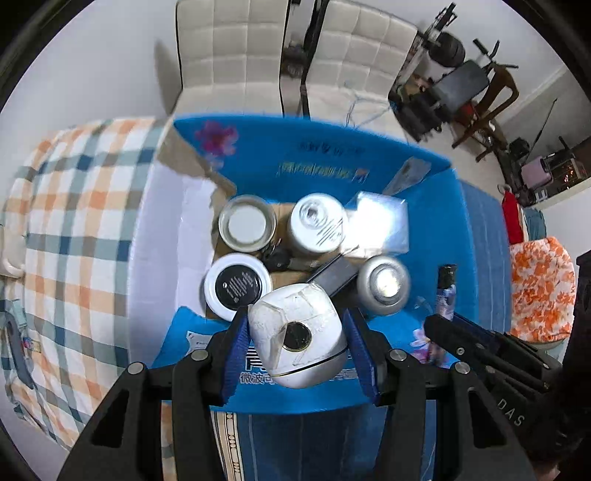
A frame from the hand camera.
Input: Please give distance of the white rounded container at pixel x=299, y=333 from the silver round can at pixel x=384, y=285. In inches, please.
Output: 6.3 inches
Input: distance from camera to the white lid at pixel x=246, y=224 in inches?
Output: 9.7 inches
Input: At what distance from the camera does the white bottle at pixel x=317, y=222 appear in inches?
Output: 9.9 inches
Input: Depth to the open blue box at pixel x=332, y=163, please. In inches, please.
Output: 9.3 inches
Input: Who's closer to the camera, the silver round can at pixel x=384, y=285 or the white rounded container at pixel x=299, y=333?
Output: the white rounded container
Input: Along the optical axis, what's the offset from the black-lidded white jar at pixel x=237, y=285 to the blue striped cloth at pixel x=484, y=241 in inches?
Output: 5.2 inches
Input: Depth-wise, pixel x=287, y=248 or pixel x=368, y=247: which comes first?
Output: pixel x=368, y=247
